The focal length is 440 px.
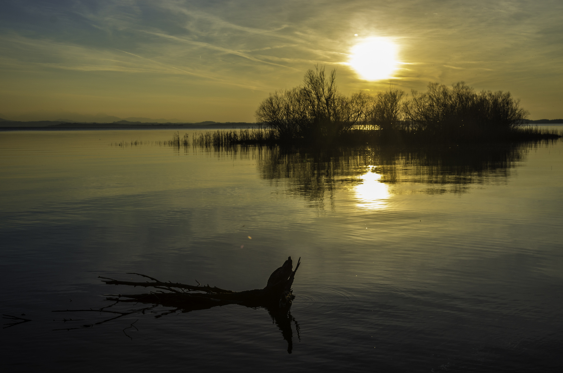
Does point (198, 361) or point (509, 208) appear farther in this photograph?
point (509, 208)

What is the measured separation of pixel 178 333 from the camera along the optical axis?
593 centimetres

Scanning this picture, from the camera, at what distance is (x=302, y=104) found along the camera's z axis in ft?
209

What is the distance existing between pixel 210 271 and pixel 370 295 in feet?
10.0

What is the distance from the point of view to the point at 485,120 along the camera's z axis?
7525cm

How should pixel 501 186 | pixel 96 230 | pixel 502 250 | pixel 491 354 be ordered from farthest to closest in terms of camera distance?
pixel 501 186, pixel 96 230, pixel 502 250, pixel 491 354

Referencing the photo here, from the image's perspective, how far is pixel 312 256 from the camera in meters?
9.15

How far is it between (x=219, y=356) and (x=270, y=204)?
33.4ft

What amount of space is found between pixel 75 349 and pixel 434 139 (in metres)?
62.0

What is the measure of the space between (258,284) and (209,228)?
444cm

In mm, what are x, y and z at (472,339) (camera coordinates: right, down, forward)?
(2397, 1918, 5531)

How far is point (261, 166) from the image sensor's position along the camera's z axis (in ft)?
101

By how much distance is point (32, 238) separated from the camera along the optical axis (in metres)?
10.8

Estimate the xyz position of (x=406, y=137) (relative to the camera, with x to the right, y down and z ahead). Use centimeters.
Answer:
(1769, -694, 6253)

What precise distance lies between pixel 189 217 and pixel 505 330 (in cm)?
956

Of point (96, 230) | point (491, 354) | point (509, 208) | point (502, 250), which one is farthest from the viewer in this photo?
point (509, 208)

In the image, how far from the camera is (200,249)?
32.1ft

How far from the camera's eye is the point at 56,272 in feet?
27.2

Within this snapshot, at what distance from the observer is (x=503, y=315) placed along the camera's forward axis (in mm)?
6191

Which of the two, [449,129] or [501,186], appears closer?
[501,186]

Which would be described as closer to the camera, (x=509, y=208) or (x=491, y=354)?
(x=491, y=354)

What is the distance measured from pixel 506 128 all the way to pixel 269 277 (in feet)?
260

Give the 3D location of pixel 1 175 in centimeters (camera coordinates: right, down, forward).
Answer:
(-1566, -61, 2461)
